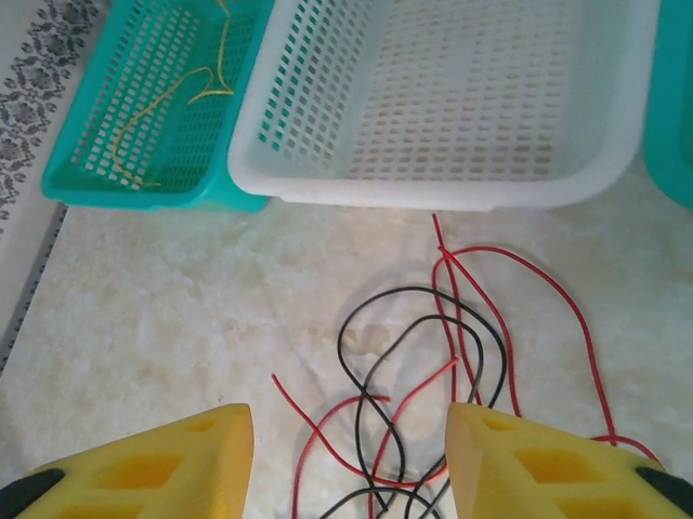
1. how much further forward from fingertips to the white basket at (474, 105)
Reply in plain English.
Approx. 30.7 centimeters.
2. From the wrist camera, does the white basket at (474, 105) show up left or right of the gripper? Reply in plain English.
I'm going with right.
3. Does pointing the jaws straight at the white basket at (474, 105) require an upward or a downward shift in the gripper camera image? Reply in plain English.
Camera frame says up.
